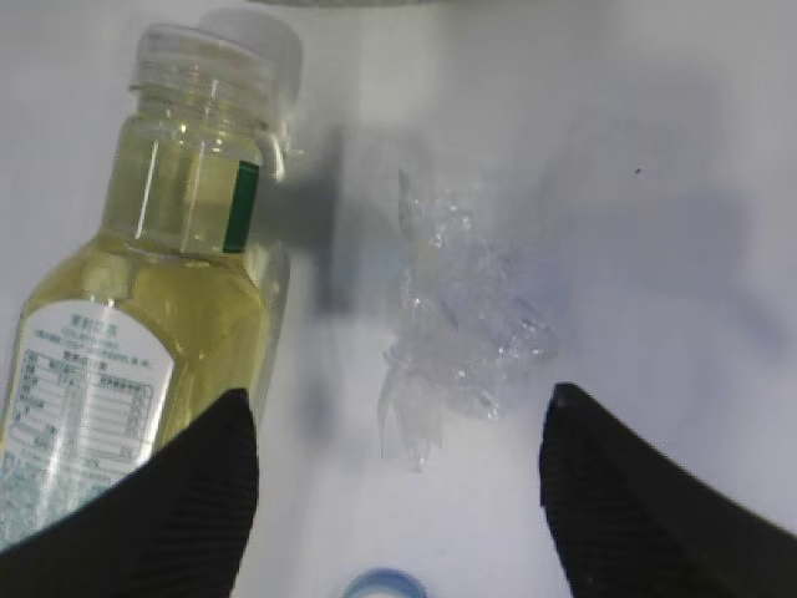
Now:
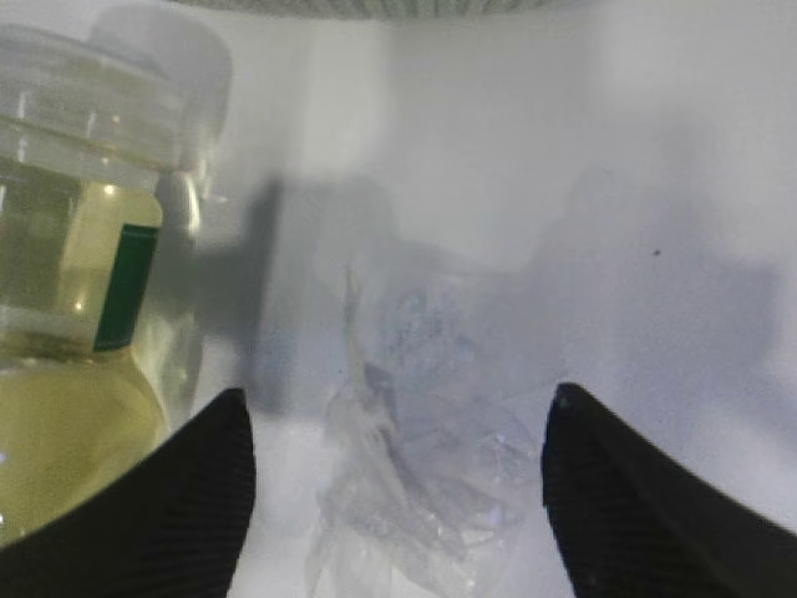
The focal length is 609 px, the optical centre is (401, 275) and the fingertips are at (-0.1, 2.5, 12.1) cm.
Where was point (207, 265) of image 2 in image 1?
[291, 202]
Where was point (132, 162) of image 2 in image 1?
[242, 117]
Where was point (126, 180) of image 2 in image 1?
[238, 130]
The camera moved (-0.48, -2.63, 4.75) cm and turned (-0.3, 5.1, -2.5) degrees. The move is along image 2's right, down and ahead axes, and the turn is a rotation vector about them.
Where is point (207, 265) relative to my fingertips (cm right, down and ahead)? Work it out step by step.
In image 1: (291, 202)
Lens distortion: small
With the camera's turn undone = (291, 202) rotated by (0.3, -5.1, 2.5) degrees = (237, 191)
Parallax in y = 191 - 265 = -74 px
Pixels from centre = 191 - 275 = -84 px
Depth = (focal length * move down - pixels from centre * move ahead) / parallax = (609 * (-2.63) - (-84) * 4.75) / (-74) = (-1601.67 - (-399)) / (-74) = -1202.67 / (-74) = 16.3 cm
Right of the camera = (x - centre x) * depth / focal length = (207 - 401) * 16.3 / 609 = -5.2 cm
Down from the camera = (y - centre y) * depth / focal length = (265 - 275) * 16.3 / 609 = -0.3 cm
Offset = (right, down, depth) - fingertips = (-5.2, -0.3, 16.3) - (-0.1, 2.5, 12.1) = (-5.1, -2.8, 4.2) cm
Between the fingers? no
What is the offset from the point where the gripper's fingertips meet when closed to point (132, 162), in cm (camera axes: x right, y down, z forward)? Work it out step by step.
In image 1: (242, 117)
Lens distortion: small
With the camera's turn undone = (242, 117) rotated by (0.3, -5.1, 2.5) degrees = (190, 101)
Parallax in y = 101 - 162 = -61 px
Pixels from centre = 101 - 275 = -174 px
Depth = (focal length * move down - pixels from centre * move ahead) / parallax = (609 * (-2.63) - (-174) * 4.75) / (-61) = (-1601.67 - (-826.5)) / (-61) = -775.17 / (-61) = 12.7 cm
Right of the camera = (x - centre x) * depth / focal length = (132 - 401) * 12.7 / 609 = -5.6 cm
Down from the camera = (y - centre y) * depth / focal length = (162 - 275) * 12.7 / 609 = -2.4 cm
Offset = (right, down, depth) - fingertips = (-5.6, -2.4, 12.7) - (-0.1, 2.5, 12.1) = (-5.5, -4.9, 0.6) cm
Between the fingers? no
